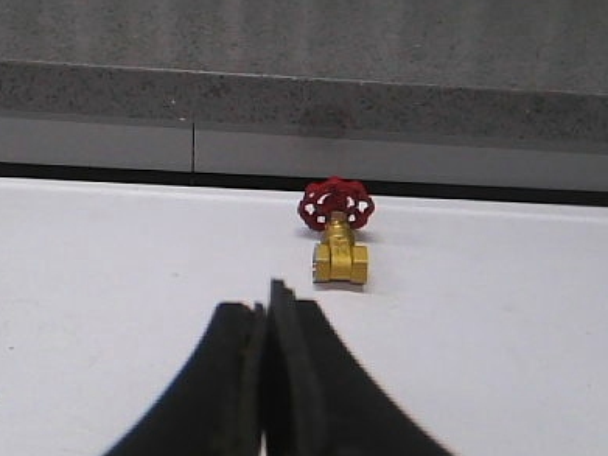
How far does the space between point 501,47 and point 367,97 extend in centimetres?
14.6

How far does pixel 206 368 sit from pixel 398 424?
27mm

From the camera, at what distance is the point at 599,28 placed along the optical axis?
682 mm

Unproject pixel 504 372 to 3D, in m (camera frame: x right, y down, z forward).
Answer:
(0.112, 0.080, 0.442)

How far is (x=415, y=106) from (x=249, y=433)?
1.614ft

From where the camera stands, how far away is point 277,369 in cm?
11.3

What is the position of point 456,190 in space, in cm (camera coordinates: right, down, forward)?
(12.0, -3.0, 60.9)

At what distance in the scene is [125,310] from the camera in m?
0.461

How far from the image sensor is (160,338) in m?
0.442

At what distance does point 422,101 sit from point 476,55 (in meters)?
0.086

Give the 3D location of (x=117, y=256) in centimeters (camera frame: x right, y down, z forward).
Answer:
(-12.5, 1.9, 50.7)

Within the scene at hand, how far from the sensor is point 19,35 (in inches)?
22.80

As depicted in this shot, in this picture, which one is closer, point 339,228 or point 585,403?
point 585,403

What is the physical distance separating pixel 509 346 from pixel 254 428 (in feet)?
1.301

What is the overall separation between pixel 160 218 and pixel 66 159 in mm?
100

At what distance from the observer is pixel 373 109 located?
0.558m

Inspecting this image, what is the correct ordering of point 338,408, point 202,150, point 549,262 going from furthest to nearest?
point 202,150 → point 549,262 → point 338,408

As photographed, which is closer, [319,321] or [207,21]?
[319,321]

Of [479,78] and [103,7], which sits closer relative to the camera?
[479,78]

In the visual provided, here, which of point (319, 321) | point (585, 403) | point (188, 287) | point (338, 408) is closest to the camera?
point (338, 408)

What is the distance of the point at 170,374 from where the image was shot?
1.374 ft

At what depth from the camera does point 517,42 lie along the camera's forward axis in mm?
635

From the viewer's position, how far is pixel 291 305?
0.396 ft
